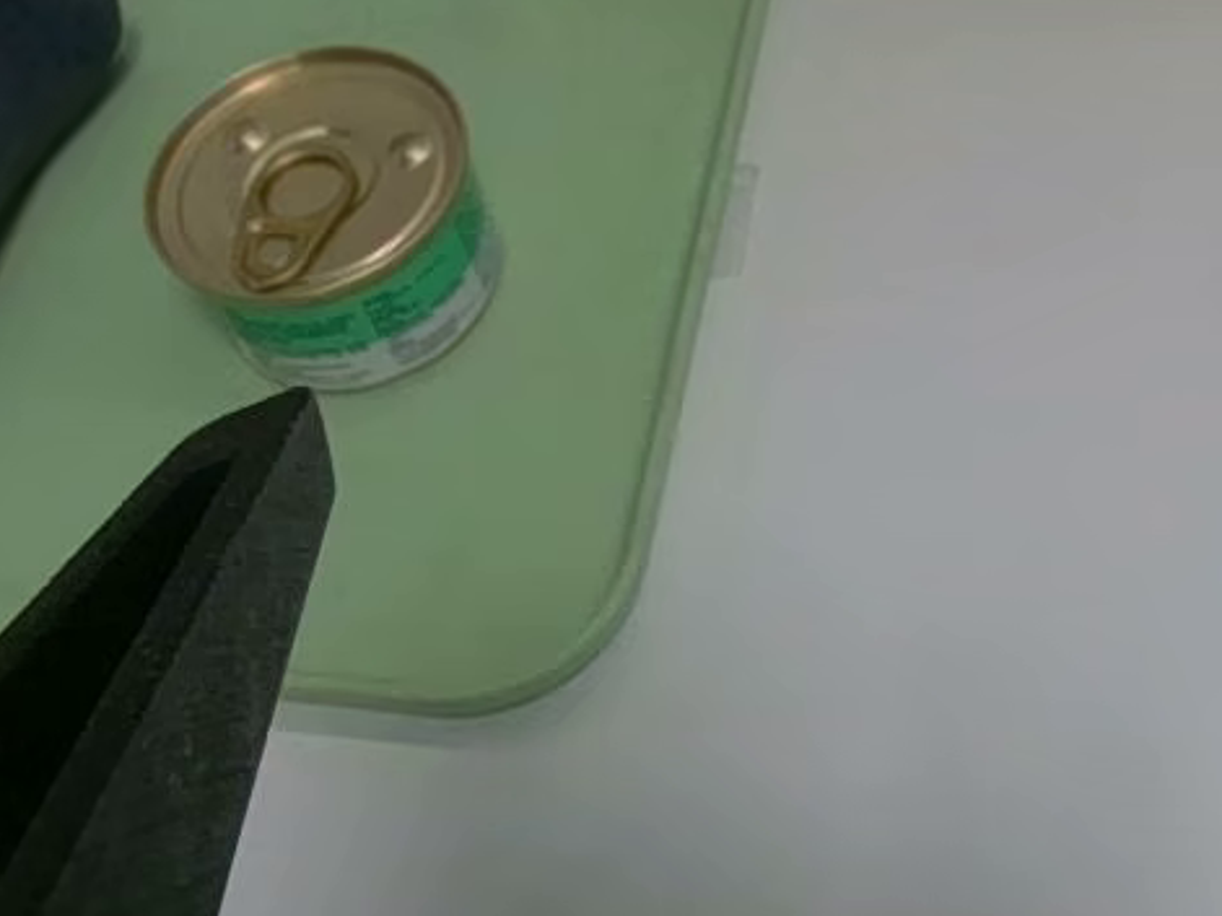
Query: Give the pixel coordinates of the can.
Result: (325,214)
